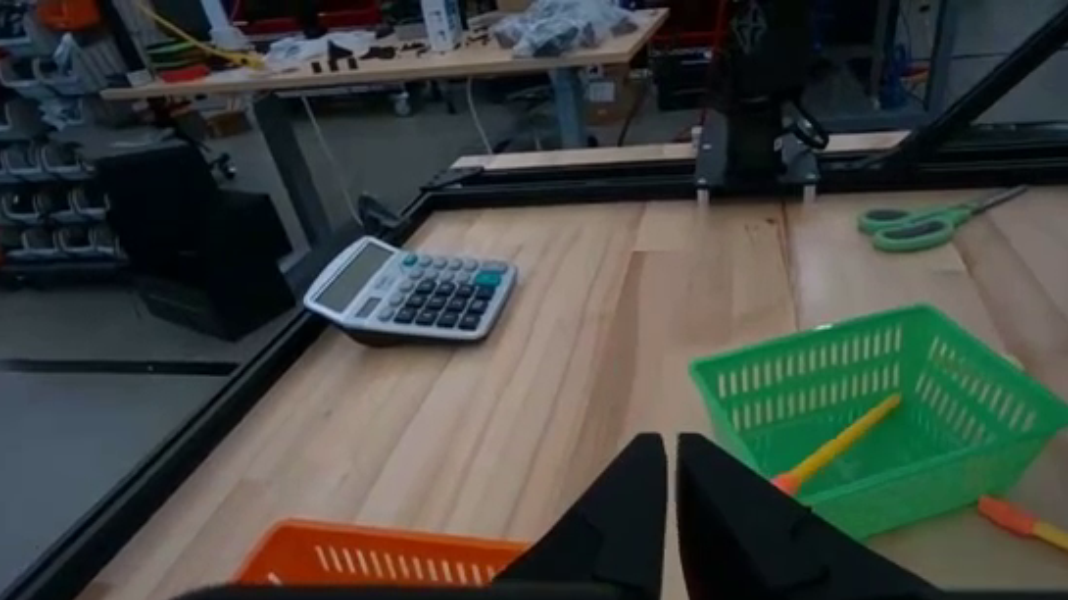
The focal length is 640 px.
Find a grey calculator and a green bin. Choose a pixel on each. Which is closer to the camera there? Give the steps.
Grey calculator: pixel (396, 295), depth ≈ 52.0 cm
Green bin: pixel (788, 389), depth ≈ 36.8 cm
Comparison: 36.8 < 52.0
Answer: green bin
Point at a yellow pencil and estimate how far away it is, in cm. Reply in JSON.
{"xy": [820, 461], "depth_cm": 34.6}
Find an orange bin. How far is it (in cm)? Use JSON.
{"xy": [310, 551], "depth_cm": 28.6}
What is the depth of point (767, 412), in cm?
37.3
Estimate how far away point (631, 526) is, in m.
0.071
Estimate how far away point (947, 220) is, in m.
0.555
